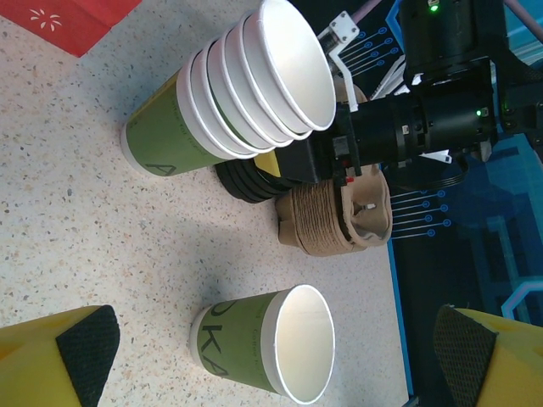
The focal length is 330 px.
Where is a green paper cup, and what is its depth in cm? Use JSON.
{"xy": [270, 342], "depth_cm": 23.3}
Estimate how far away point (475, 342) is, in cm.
7.5
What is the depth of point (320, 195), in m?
0.387
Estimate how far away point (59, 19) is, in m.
0.237
